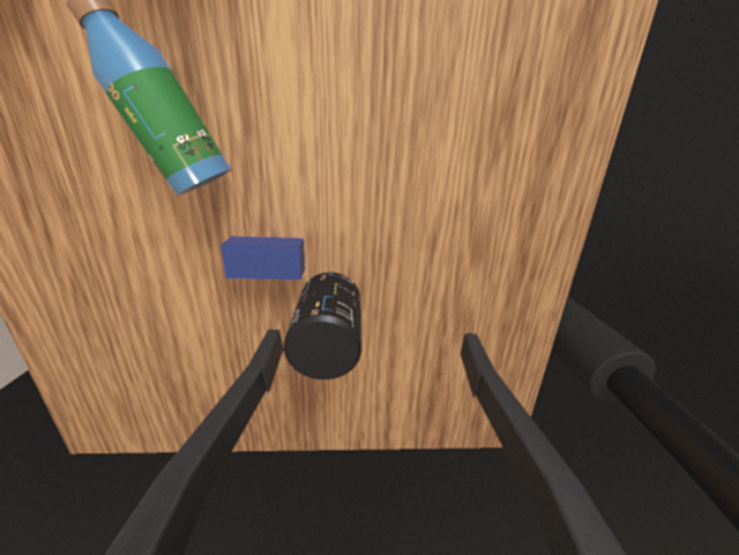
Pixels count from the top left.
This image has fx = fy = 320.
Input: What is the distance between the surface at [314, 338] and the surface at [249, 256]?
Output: 12.0 centimeters
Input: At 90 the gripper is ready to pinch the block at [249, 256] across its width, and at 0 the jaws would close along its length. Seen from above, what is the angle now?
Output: 2 deg
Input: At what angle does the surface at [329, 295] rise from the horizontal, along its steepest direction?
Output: 90 deg
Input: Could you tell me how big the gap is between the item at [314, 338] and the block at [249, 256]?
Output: 1.2 centimeters
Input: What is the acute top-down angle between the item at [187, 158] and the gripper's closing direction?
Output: 65 deg
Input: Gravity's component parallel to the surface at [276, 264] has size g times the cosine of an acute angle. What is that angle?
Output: 90 deg
